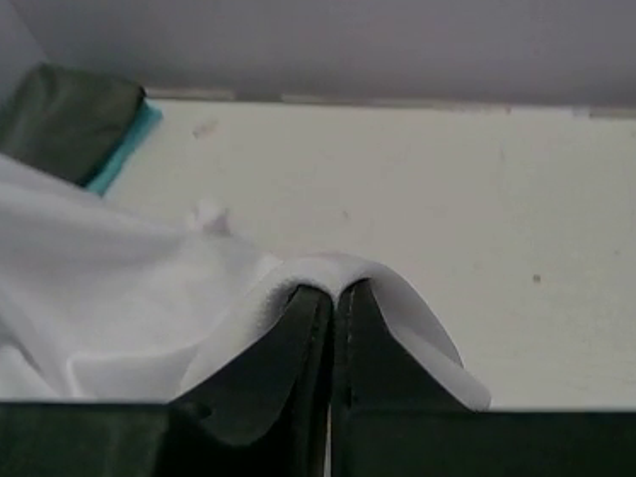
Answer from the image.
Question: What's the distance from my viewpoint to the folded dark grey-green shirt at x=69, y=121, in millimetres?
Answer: 841 millimetres

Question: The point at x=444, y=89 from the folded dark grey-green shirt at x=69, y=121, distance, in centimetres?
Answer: 46.1 centimetres

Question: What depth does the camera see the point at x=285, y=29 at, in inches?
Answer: 31.4 inches

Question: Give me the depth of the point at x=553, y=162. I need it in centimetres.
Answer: 65.3 centimetres

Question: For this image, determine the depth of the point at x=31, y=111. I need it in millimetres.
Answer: 867 millimetres

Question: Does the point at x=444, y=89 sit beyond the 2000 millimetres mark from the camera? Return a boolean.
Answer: false

